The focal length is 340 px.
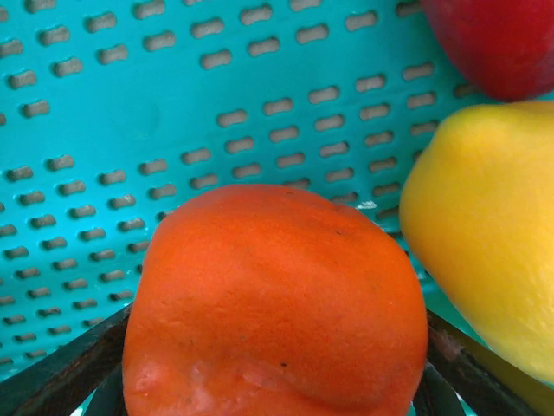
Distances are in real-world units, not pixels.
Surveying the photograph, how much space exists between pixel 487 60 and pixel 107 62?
109 mm

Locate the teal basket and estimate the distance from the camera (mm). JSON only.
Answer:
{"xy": [173, 113], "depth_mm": 111}

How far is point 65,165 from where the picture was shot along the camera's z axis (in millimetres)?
116

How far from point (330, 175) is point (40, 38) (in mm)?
101

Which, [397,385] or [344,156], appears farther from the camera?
[344,156]

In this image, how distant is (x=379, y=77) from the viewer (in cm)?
10.8

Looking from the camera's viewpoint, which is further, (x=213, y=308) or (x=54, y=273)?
(x=54, y=273)

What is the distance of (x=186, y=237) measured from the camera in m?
0.070

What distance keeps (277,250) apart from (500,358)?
0.046 meters

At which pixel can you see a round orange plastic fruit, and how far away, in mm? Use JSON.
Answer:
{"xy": [268, 295], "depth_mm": 60}

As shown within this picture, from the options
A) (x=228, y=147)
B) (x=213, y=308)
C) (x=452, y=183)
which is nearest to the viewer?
(x=213, y=308)

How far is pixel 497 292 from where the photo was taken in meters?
0.072

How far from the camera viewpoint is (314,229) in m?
0.071

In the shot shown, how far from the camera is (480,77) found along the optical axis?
0.095 meters

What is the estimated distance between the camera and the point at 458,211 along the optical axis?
0.080 m

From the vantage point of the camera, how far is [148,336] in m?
0.063

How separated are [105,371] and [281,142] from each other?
0.264ft

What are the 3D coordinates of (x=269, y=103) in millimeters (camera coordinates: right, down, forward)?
(-2, -33, 111)

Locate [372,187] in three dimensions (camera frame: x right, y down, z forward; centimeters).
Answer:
(3.5, -0.6, 12.0)
